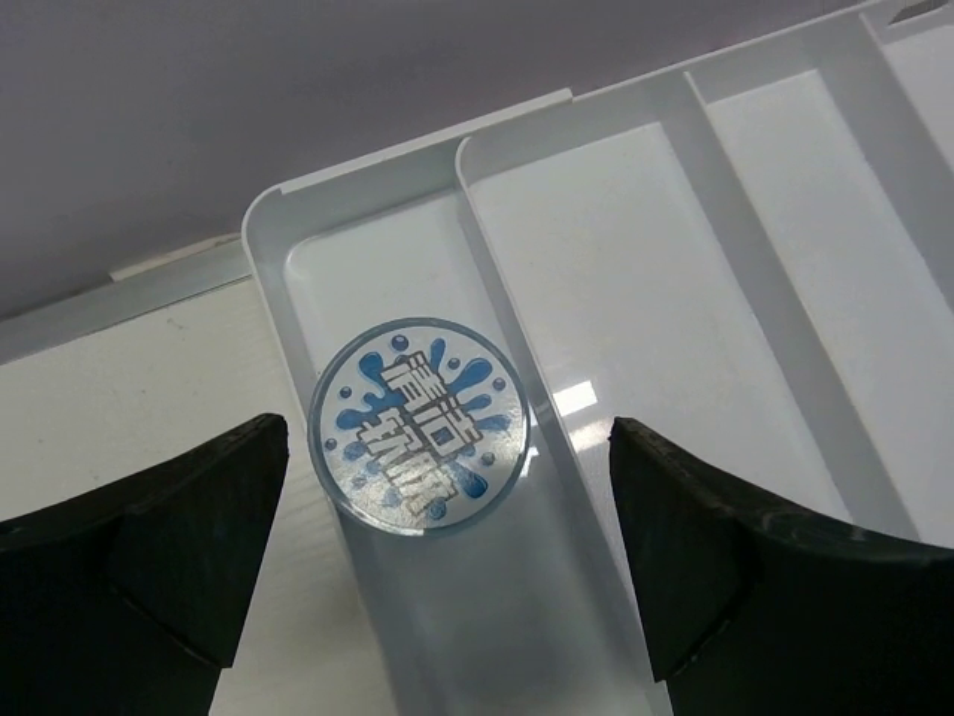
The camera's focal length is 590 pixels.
**Determine the axial distance between the fingertips and the tray located at (596, 254). Roughly is fine. Say it as you would aloud.**
Four inches

**Is the tray located at (596, 254) located at the right of the gripper, in this picture? Write 1 for yes and 0 for no.**
1

